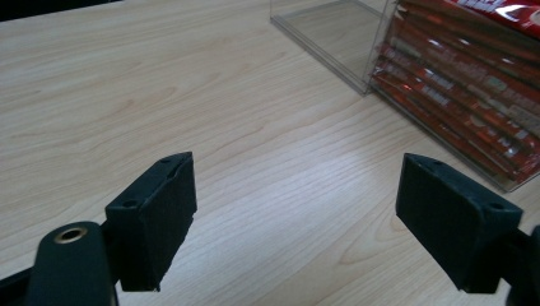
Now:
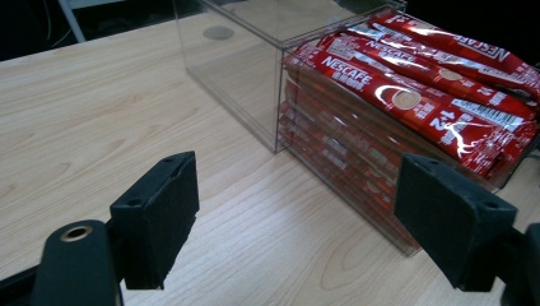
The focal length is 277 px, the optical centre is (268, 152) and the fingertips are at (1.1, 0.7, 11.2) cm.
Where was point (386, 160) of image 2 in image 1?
[505, 86]
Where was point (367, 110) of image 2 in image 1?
[493, 34]
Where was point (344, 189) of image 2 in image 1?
[438, 128]
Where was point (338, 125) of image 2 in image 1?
[450, 56]
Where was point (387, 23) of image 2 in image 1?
out of view
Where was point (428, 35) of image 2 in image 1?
out of view
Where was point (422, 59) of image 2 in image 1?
out of view
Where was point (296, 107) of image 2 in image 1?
[398, 45]
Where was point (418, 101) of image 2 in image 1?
out of view
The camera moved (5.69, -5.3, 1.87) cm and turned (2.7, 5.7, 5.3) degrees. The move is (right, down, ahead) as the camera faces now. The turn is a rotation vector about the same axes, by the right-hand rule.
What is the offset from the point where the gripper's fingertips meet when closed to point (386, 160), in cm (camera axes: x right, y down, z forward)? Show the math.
Match in image 1: (505, 86)
Lens distortion: small
With the camera's turn undone = (505, 86) rotated by (-2.7, -5.7, -5.3) degrees = (453, 85)
Parallax in y = 85 − 160 = -75 px
Pixels from centre = 85 − 152 = -67 px
Depth = (focal length × move down − pixels from centre × move ahead) ÷ parallax = (277 × (-5.3) − (-67) × 1.87) ÷ (-75) = (-1468.1 − (-125.29)) ÷ (-75) = -1342.81 ÷ (-75) = 17.9 cm
Right of the camera = (x − centre x) × depth ÷ focal length = (386 − 268) × 17.9 ÷ 277 = 7.6 cm
Down from the camera = (y − centre y) × depth ÷ focal length = (160 − 152) × 17.9 ÷ 277 = 0.5 cm
Offset = (right, down, depth) − fingertips = (7.6, 0.5, 17.9) − (1.1, 0.7, 11.2) = (6.5, -0.2, 6.7) cm
Would closing now pinch that exact spot? no
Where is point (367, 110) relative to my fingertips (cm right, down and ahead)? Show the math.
Match in image 1: (493, 34)
Lens distortion: small
With the camera's turn undone = (493, 34) rotated by (-2.7, -5.7, -5.3) degrees = (437, 39)
Parallax in y = 39 − 110 = -71 px
Pixels from centre = 39 − 152 = -113 px
Depth = (focal length × move down − pixels from centre × move ahead) ÷ parallax = (277 × (-5.3) − (-113) × 1.87) ÷ (-71) = (-1468.1 − (-211.31)) ÷ (-71) = -1256.79 ÷ (-71) = 17.7 cm
Right of the camera = (x − centre x) × depth ÷ focal length = (367 − 268) × 17.7 ÷ 277 = 6.3 cm
Down from the camera = (y − centre y) × depth ÷ focal length = (110 − 152) × 17.7 ÷ 277 = -2.7 cm
Offset = (right, down, depth) − fingertips = (6.3, -2.7, 17.7) − (1.1, 0.7, 11.2) = (5.2, -3.4, 6.5) cm
Would closing now pinch that exact spot? no
